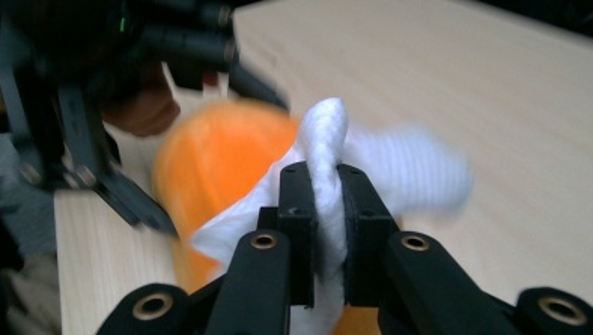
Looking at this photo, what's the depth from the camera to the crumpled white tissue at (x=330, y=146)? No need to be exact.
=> 99 mm
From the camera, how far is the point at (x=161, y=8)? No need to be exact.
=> 169 mm
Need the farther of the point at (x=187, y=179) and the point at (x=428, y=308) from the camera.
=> The point at (x=187, y=179)
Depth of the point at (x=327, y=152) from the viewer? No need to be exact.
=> 97 mm
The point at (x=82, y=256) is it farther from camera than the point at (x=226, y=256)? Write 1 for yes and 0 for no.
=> 1
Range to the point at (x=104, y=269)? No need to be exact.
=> 221 mm
